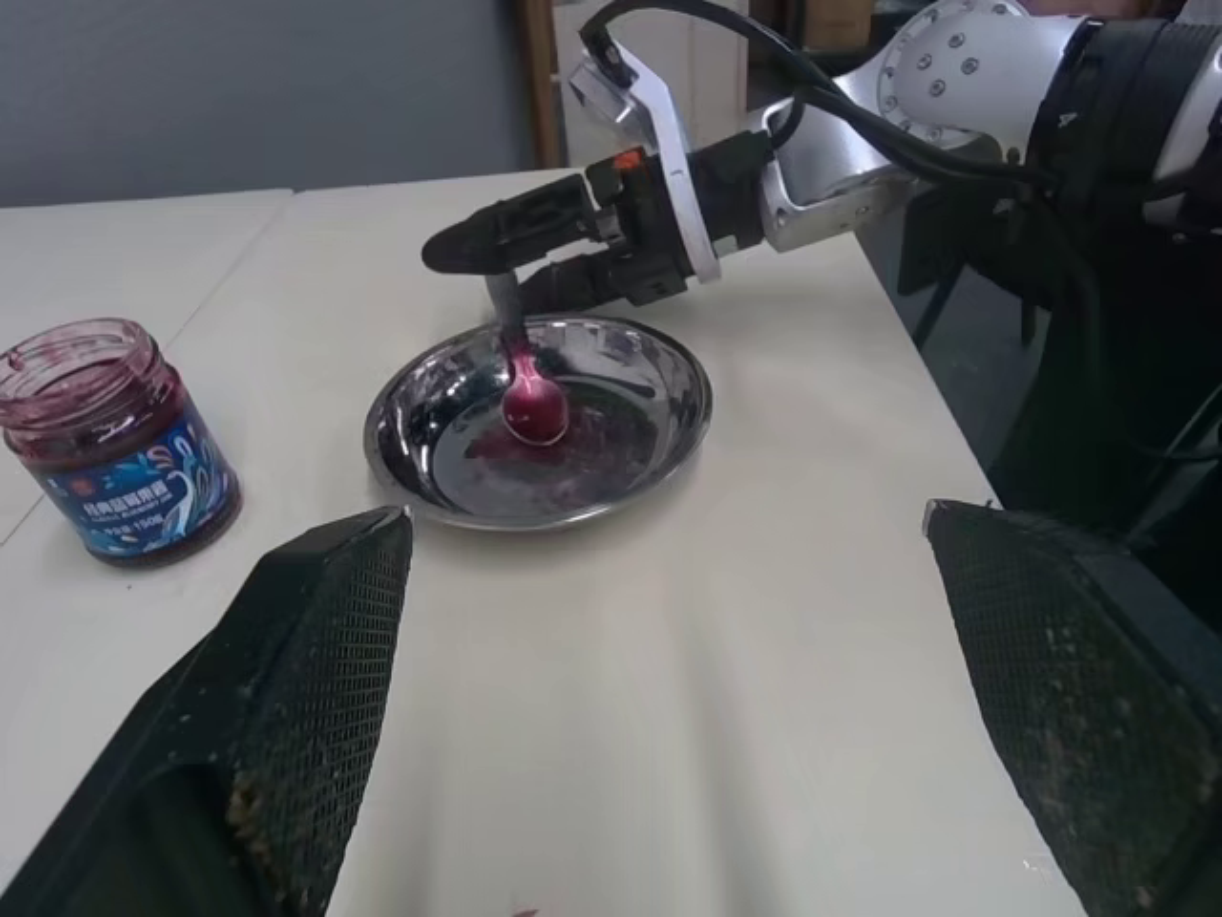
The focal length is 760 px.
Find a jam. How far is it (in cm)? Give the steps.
Position in the image: (100, 419)
Opposite edges: (48, 331), (177, 559)
Size in pixels = sqrt((177 - 48)^2 + (559 - 331)^2) = 262 px
True size ≈ 9.2 cm
Distance from the camera = focal length * true size / size in pixels = 760 * 9.2 / 262 = 26.7 cm
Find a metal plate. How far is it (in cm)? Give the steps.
Position in the image: (440, 444)
Opposite edges: (365, 424), (707, 424)
Size in pixels = 707 - 365 = 342 px
True size ≈ 13.7 cm
Distance from the camera = focal length * true size / size in pixels = 760 * 13.7 / 342 = 30.4 cm
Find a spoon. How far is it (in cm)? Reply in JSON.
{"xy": [531, 402], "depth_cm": 32.3}
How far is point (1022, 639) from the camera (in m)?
0.079
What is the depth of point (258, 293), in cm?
46.6
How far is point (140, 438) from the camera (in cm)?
25.7
